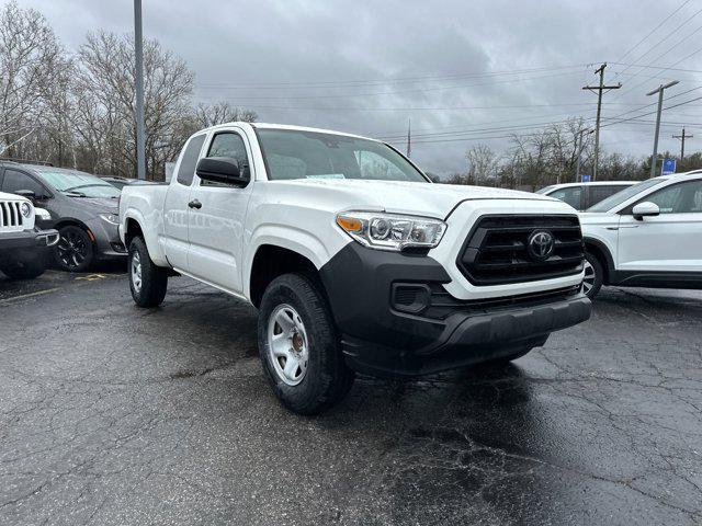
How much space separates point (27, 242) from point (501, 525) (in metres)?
6.63

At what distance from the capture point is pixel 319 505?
2266mm

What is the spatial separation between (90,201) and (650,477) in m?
8.53

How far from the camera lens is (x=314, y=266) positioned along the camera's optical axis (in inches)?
118

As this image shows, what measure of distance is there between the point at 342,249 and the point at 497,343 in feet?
3.16

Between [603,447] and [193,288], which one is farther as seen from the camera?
[193,288]

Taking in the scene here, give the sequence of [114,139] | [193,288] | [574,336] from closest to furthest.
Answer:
[574,336] → [193,288] → [114,139]

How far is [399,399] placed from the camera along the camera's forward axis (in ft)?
11.3

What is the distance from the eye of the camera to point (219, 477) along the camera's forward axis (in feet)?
8.09

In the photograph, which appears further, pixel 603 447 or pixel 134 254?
pixel 134 254

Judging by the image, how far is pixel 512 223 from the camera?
9.07 ft

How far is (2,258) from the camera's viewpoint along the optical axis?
6199 millimetres

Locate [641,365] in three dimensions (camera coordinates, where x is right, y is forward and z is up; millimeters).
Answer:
(2547, 4281, -900)

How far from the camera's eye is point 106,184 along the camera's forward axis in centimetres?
952

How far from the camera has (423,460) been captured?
2674 mm

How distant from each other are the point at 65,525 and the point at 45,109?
38.5 meters

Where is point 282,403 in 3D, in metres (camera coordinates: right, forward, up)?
(-0.45, 3.21, -0.93)

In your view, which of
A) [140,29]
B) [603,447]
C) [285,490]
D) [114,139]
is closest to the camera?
[285,490]

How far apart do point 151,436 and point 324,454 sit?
3.37 feet

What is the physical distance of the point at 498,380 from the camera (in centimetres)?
385

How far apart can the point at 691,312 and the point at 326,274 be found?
582 cm

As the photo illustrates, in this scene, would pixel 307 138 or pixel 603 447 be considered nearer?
pixel 603 447

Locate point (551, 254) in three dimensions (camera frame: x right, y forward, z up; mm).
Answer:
(1214, 2957, 50)
